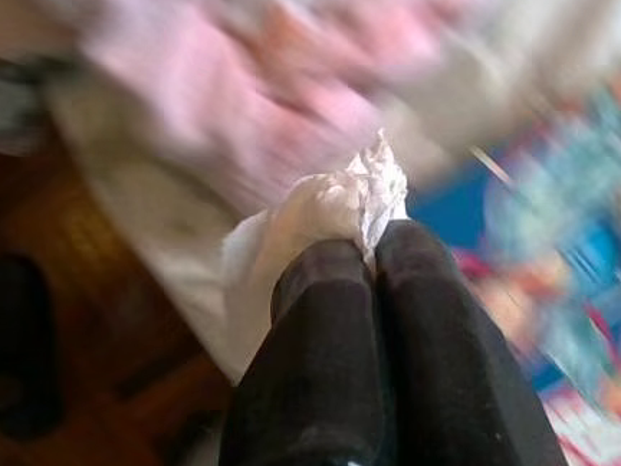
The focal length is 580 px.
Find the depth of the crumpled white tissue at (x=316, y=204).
About 10.5 centimetres.
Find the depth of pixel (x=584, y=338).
About 15.3 centimetres.
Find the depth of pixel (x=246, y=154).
About 15.8 centimetres.
